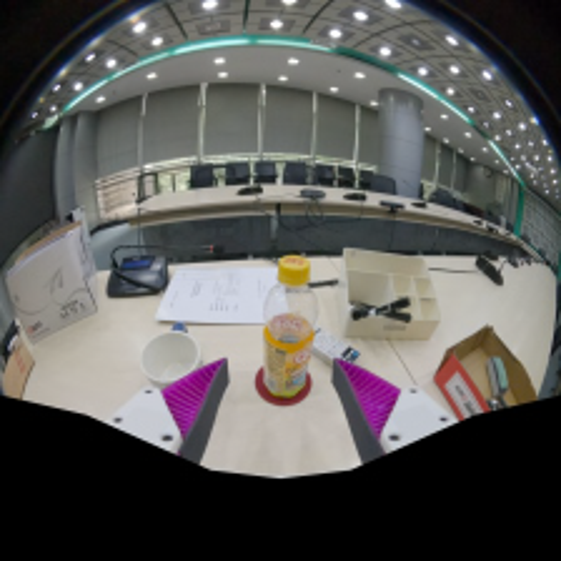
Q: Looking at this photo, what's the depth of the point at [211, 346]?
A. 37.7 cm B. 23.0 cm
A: A.
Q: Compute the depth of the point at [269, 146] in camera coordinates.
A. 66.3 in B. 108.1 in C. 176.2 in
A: C.
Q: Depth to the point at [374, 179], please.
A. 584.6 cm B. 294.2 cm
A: B.
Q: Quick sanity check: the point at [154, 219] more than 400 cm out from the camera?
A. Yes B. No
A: B.
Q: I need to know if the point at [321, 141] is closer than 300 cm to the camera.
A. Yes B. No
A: B.
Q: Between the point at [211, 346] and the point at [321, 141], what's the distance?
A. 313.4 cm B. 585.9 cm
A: B.
